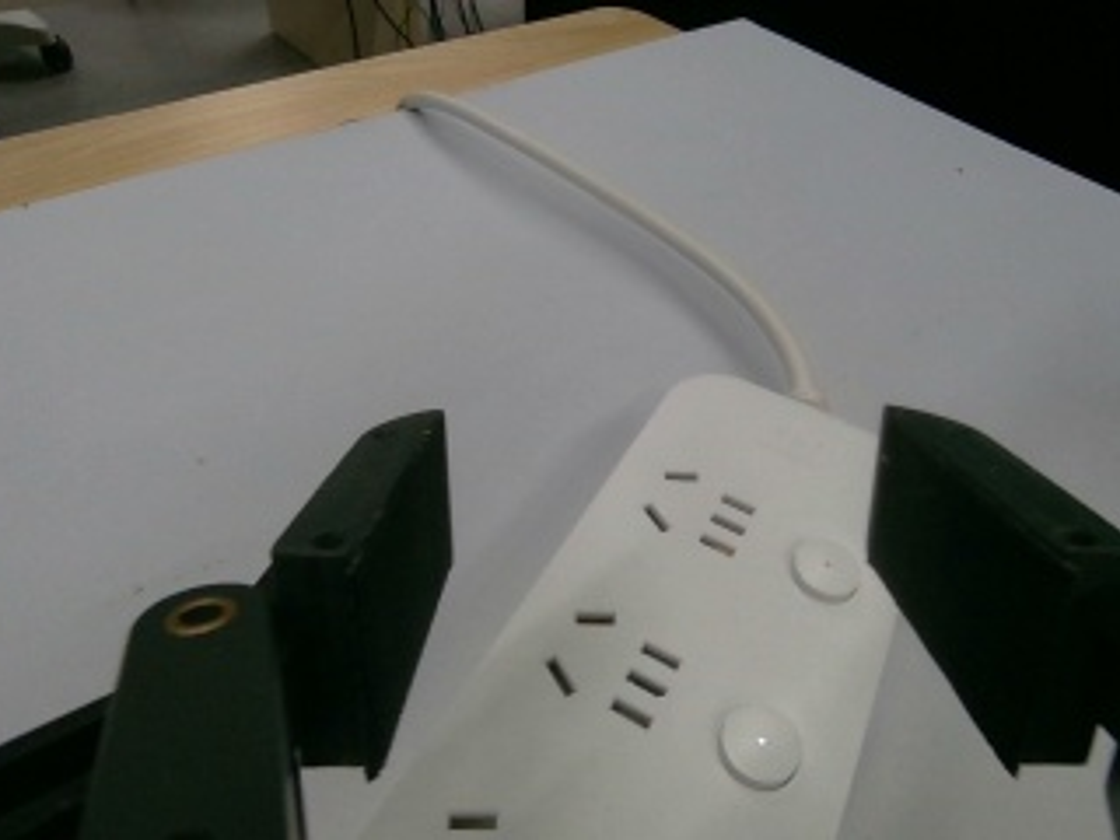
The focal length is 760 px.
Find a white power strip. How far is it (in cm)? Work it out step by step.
Location: (659, 719)
Opposite edges: (541, 582), (845, 795)
Span in the image = √((845 - 541)² + (795 - 582)²) = 371 px
Actual span ≈ 6.5 cm
Depth = focal length · actual span / span in the image = 760 · 6.5 / 371 = 13.3 cm
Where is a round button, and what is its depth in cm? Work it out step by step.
Location: (757, 733)
Opposite edges: (759, 708), (759, 789)
Span in the image = 789 - 708 = 81 px
Actual span ≈ 1.3 cm
Depth = focal length · actual span / span in the image = 760 · 1.3 / 81 = 12.2 cm
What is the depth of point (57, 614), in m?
0.17
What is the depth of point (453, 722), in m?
0.13
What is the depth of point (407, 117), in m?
0.34
